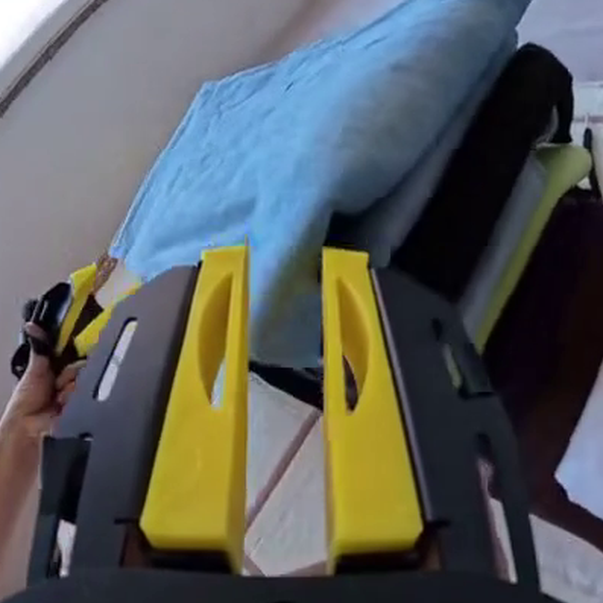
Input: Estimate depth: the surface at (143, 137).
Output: 118.4 centimeters
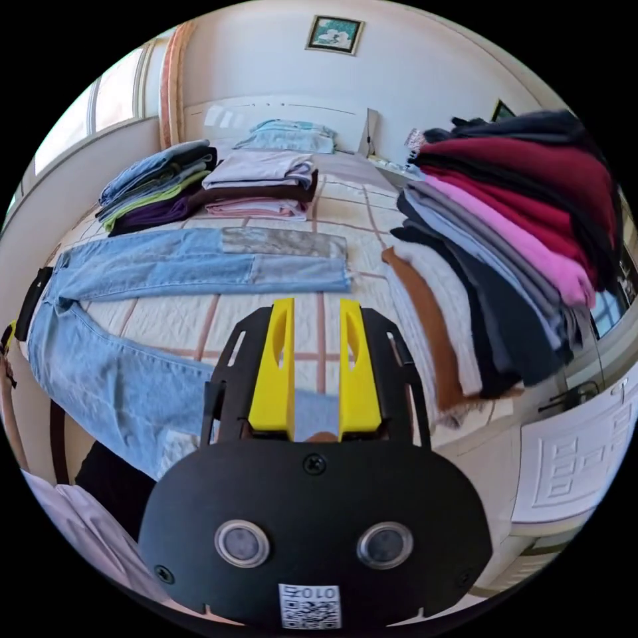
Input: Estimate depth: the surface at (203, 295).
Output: 32.7 centimeters
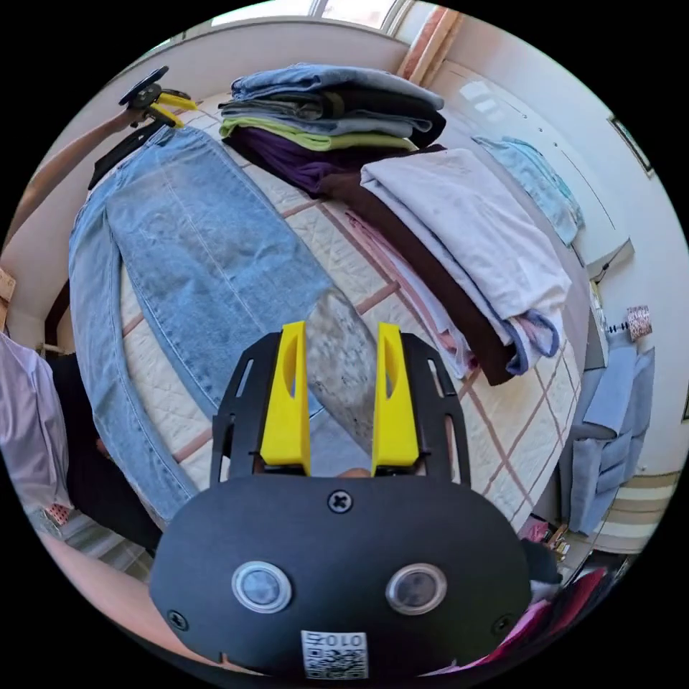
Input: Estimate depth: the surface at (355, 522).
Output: 4.0 centimeters
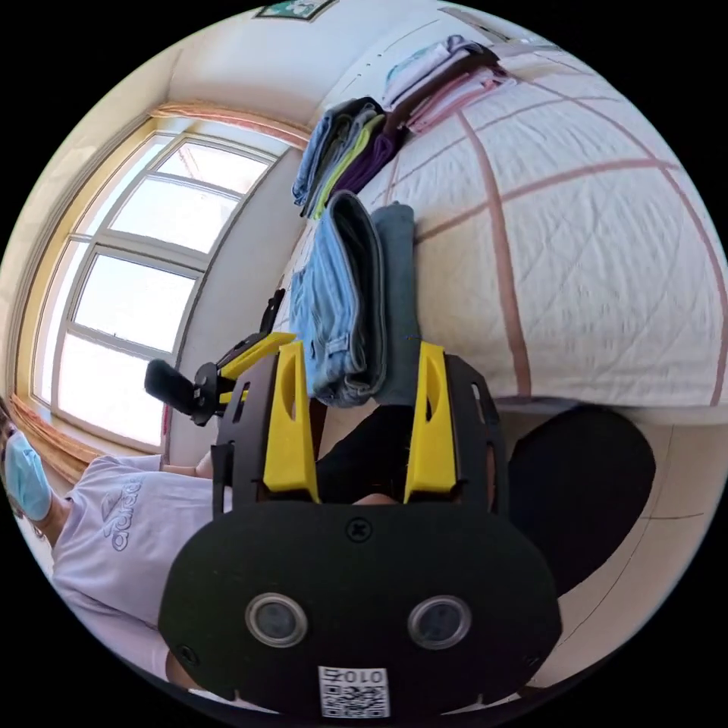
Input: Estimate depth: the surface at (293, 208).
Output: 133.6 centimeters
